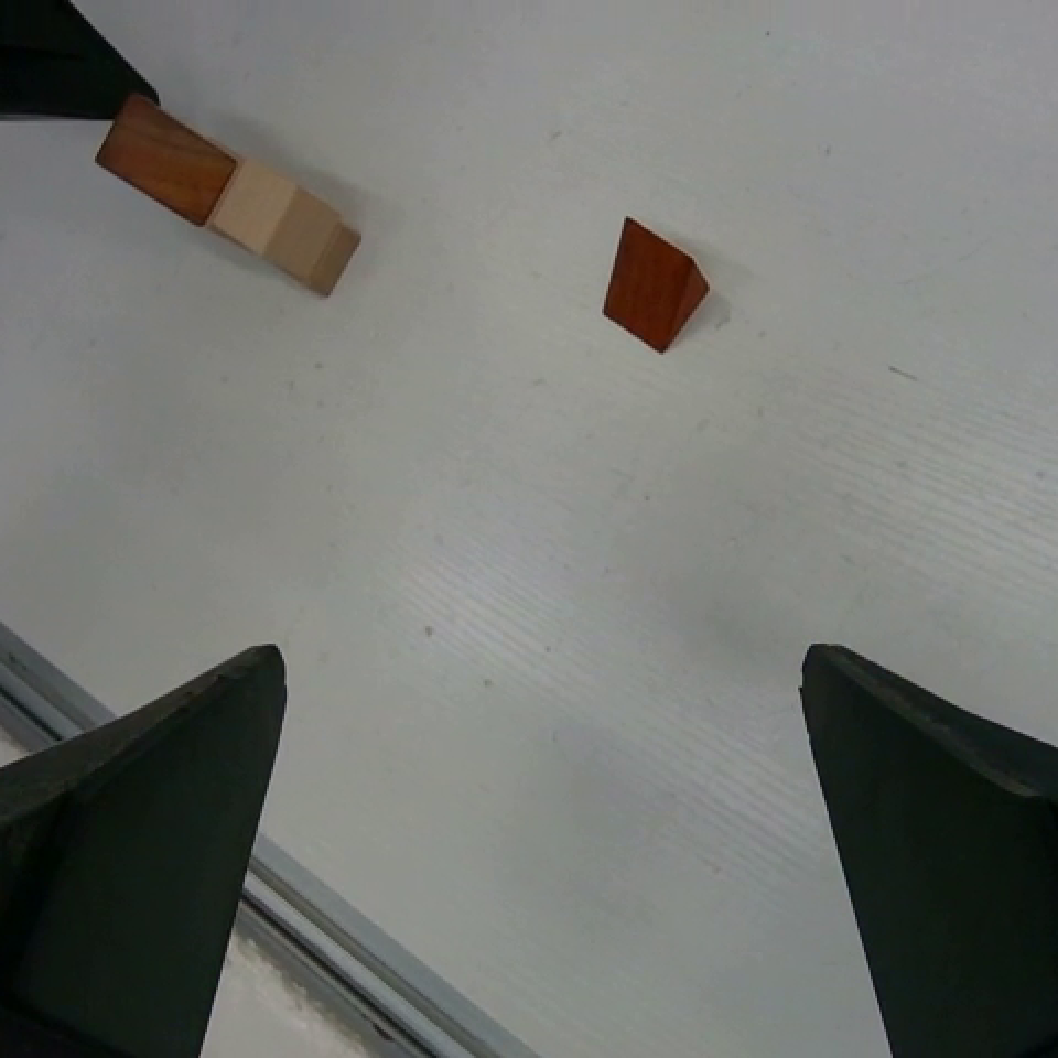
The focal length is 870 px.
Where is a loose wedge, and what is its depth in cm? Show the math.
Location: (655, 285)
Opposite edges: (612, 263), (691, 315)
Size in the image = sqrt((691 - 612)^2 + (315 - 263)^2) = 95 px
True size: about 3.3 cm
Distance = focal length * true size / size in the image = 870 * 3.3 / 95 = 30.2 cm
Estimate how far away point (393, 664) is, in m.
0.34
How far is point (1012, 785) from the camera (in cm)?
8.4
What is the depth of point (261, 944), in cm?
35.2
